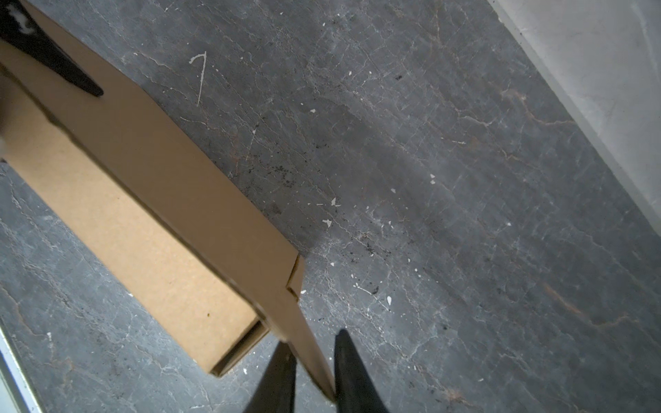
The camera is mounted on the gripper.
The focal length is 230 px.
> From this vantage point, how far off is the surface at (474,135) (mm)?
300
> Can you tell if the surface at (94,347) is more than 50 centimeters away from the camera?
no
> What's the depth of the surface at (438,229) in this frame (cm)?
28.3
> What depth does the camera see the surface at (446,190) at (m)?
0.289
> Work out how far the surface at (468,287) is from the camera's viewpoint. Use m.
0.277
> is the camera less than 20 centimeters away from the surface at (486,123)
no
